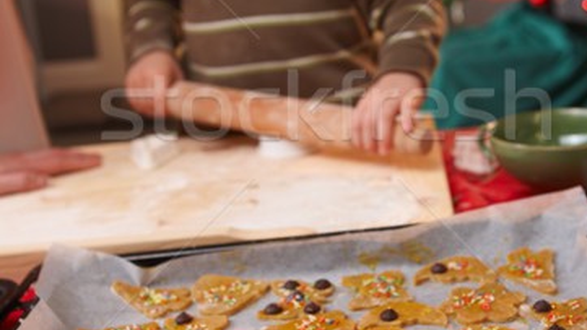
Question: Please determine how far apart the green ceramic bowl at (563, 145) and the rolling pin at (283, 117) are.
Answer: 0.31 m.

